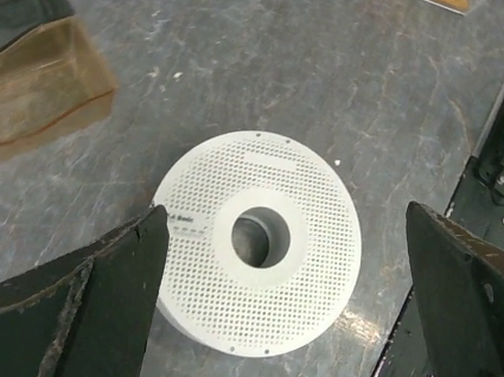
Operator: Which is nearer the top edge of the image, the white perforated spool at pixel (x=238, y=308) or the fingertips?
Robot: The fingertips are nearer the top of the image than the white perforated spool at pixel (x=238, y=308).
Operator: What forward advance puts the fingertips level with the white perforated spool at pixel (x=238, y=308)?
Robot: Estimated 7.3 centimeters.
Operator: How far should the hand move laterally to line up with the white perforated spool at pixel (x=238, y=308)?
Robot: Close to 4.2 centimeters left.
